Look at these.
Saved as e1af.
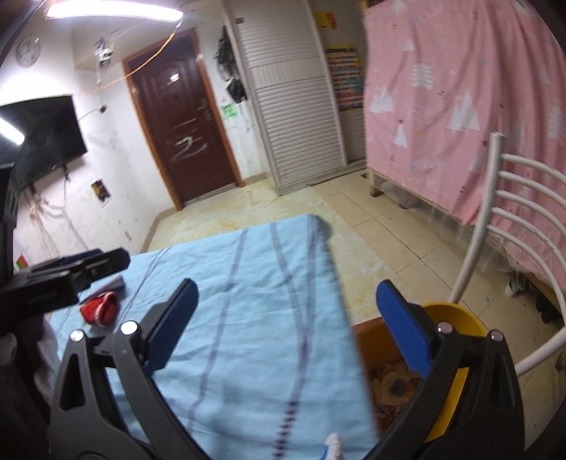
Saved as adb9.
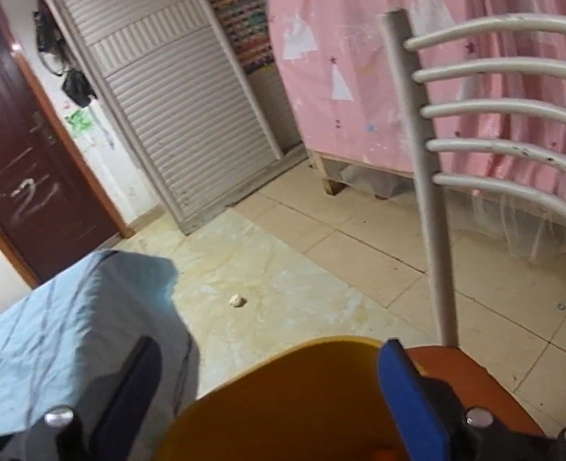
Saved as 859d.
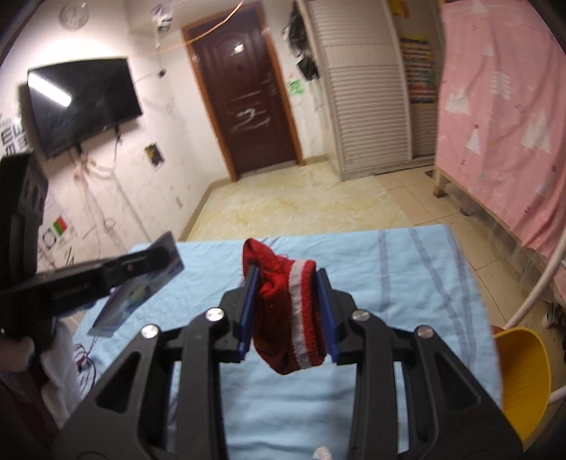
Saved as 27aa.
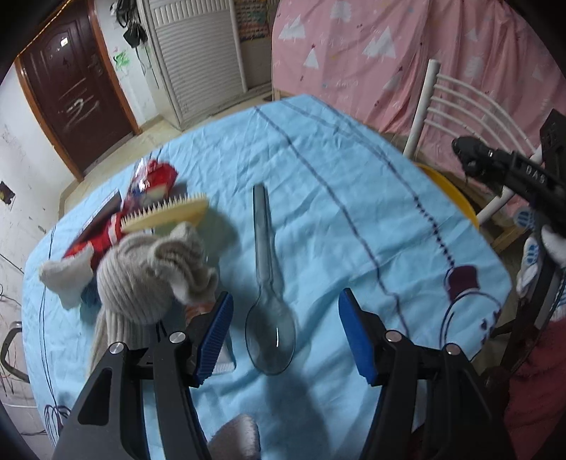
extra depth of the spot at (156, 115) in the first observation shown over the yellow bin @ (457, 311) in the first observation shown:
168 cm.
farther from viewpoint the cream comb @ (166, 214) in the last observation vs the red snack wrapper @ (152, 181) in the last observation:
The red snack wrapper.
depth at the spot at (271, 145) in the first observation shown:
184 cm.
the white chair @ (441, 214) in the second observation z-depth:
38 cm.
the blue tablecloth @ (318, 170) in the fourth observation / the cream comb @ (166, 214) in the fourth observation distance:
14 cm.
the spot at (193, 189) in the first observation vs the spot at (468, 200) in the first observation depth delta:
167 cm.
